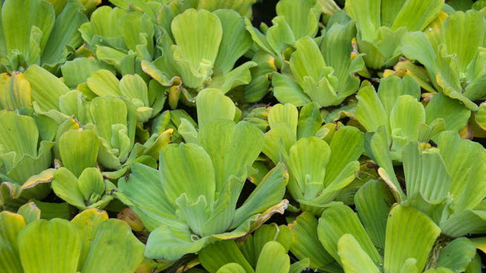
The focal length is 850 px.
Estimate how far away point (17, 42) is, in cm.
92.9
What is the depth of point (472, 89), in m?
0.85
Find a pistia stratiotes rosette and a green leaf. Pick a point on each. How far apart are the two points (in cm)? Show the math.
Pistia stratiotes rosette: pixel (203, 187), depth ≈ 77.1 cm
Green leaf: pixel (342, 58), depth ≈ 90.6 cm
Gap across the image ≈ 19.2 cm
Depth gap = 90.6 - 77.1 = 13.5 cm
Distance = √(gap across the image² + depth gap²) = √(19.2² + 13.5²) = 23.5 cm
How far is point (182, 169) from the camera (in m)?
0.77
